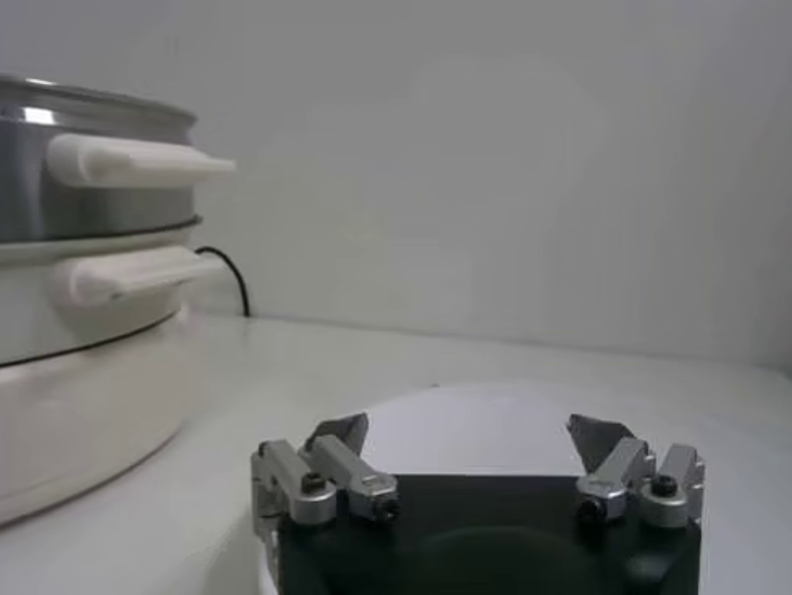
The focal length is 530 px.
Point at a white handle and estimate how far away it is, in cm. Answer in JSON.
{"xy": [92, 162], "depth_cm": 25.1}
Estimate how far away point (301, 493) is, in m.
0.141
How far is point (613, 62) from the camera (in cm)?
54.8
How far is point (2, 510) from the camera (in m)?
0.266
